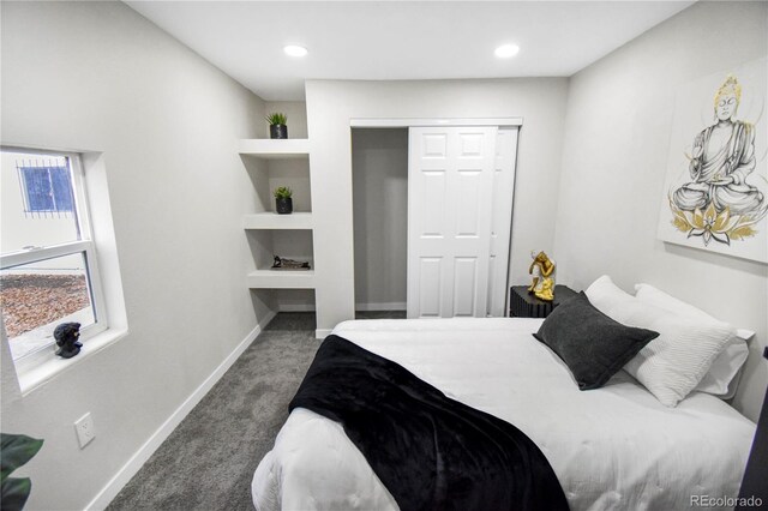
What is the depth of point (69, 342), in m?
1.439
